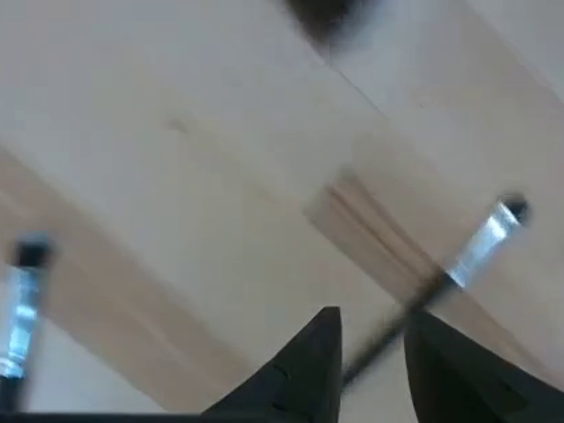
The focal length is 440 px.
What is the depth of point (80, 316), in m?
0.160
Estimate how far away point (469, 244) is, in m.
0.155
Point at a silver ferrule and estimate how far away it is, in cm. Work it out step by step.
Location: (502, 223)
Edge pixels: (452, 279), (511, 211)
Apparent size = √((511 − 452)² + (279 − 211)²) = 90 px
True size ≈ 3.1 cm
Distance from the camera = focal length × true size ÷ apparent size = 440 × 3.1 ÷ 90 = 15.2 cm
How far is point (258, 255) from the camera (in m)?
0.155
